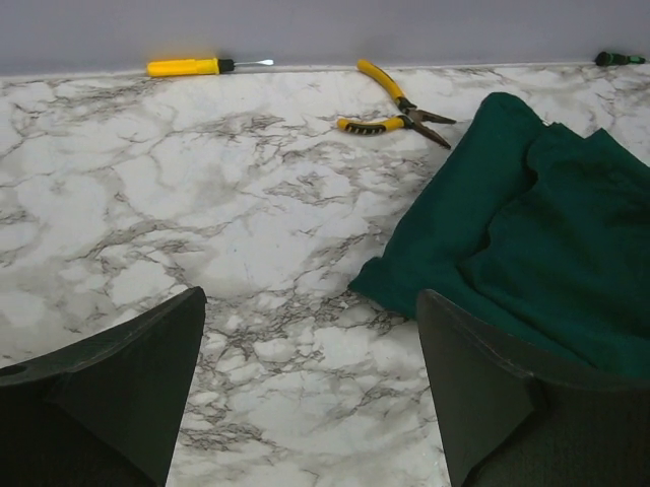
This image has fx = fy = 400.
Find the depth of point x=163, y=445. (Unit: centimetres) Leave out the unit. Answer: 11.2
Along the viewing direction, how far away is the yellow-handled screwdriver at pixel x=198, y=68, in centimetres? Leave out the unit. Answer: 46.8
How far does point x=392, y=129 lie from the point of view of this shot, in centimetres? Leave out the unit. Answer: 49.5
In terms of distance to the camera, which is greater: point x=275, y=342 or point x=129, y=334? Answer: point x=275, y=342
